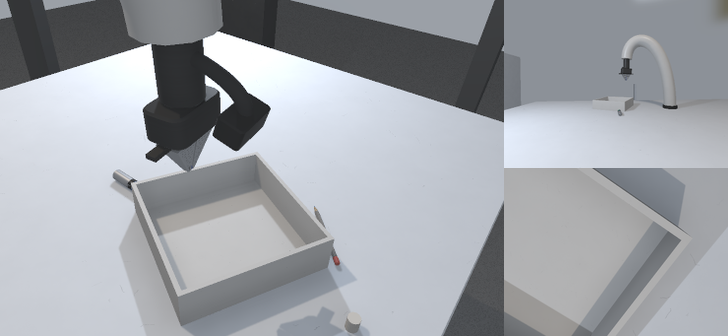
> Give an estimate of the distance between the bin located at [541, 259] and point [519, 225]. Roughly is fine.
4 centimetres
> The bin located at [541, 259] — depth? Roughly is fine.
26 centimetres
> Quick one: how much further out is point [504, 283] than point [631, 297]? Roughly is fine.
5 centimetres
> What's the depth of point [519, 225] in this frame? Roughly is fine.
26 centimetres
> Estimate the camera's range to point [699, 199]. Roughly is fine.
25 centimetres
